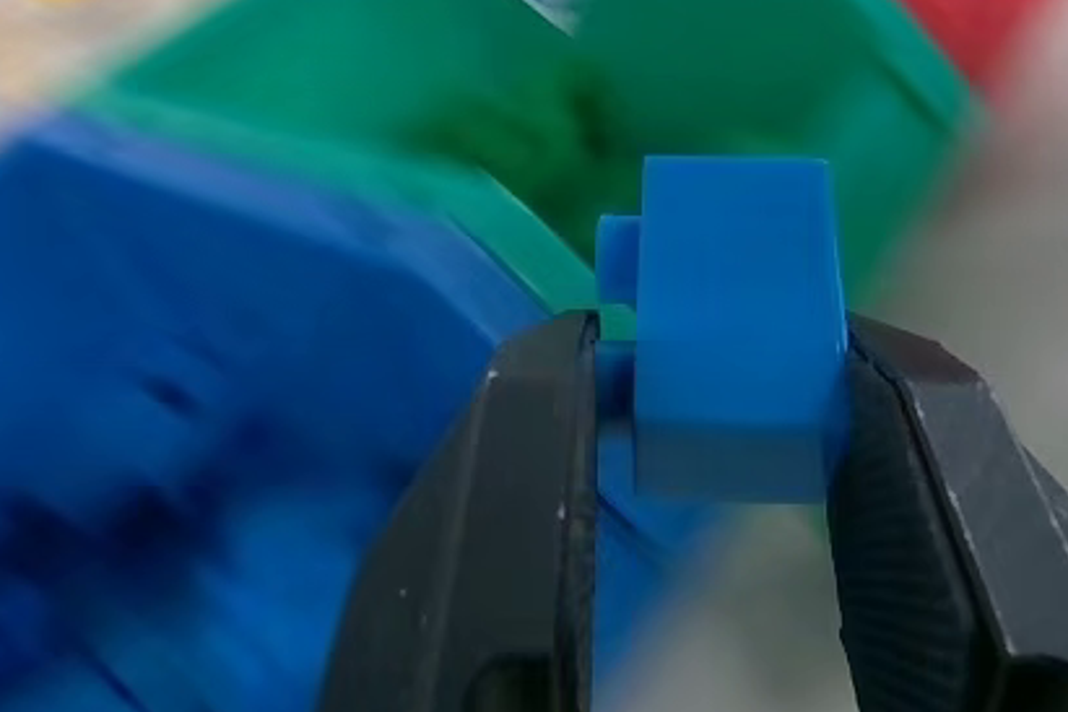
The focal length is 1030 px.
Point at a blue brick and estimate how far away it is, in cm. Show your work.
Location: (739, 315)
Opposite edges: (723, 157), (723, 502)
Span in pixels = 502 − 157 = 345 px
True span ≈ 3.3 cm
Distance = focal length × true span ÷ span in pixels = 1030 × 3.3 ÷ 345 = 9.9 cm
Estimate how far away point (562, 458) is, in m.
0.069
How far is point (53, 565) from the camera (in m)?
0.216
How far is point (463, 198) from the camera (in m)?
0.170
